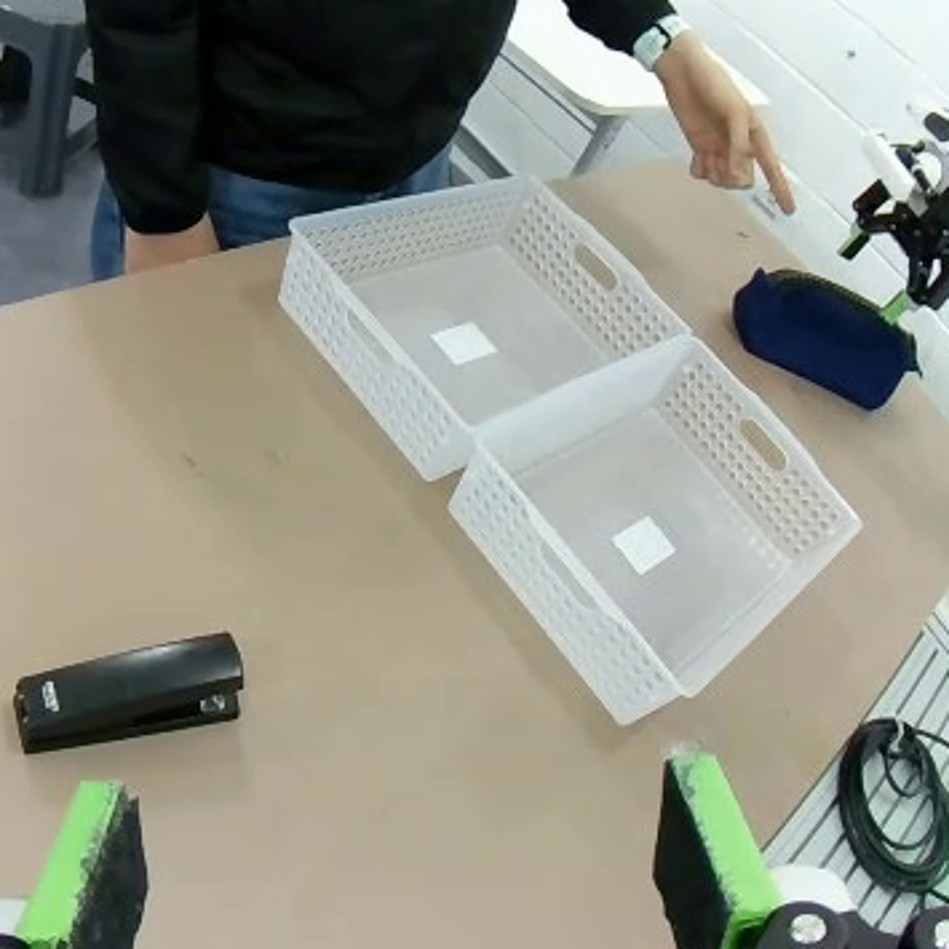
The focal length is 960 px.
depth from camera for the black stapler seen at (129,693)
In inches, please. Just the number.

18.3

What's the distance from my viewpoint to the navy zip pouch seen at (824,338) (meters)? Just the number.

0.888

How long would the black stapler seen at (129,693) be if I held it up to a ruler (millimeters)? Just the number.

116

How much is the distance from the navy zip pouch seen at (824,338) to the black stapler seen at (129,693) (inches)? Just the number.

30.4

